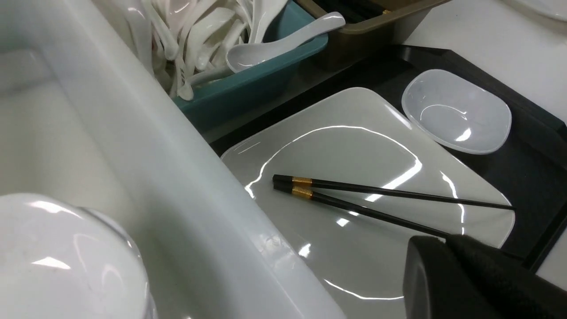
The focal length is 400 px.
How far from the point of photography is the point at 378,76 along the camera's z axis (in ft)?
1.780

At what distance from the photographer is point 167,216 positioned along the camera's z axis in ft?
0.984

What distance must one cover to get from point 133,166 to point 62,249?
115 mm

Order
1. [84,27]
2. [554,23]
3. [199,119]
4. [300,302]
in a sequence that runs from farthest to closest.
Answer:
[554,23] > [199,119] > [84,27] > [300,302]

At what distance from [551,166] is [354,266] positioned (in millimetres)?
299

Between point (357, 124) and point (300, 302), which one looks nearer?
point (300, 302)

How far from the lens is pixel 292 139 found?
43.6 centimetres

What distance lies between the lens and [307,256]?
0.360m

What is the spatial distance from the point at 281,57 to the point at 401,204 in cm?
19.4

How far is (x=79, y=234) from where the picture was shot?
0.216 m

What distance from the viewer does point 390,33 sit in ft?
1.735

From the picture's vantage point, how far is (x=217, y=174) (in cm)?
23.4

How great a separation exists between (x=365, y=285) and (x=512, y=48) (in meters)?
0.516

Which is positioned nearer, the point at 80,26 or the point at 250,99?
the point at 80,26

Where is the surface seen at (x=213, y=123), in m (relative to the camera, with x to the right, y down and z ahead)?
(-0.074, -0.042, 0.415)

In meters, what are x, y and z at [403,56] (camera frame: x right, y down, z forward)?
(0.169, -0.155, 0.572)

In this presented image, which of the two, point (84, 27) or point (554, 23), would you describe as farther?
point (554, 23)

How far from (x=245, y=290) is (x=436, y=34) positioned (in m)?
0.568

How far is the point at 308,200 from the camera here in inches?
15.62

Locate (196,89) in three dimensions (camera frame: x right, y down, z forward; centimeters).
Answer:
(-7.8, -6.6, 35.2)

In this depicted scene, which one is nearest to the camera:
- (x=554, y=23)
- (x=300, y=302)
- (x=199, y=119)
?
(x=300, y=302)

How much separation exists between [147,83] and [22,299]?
0.146m

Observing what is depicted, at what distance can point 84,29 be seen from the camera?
0.963ft
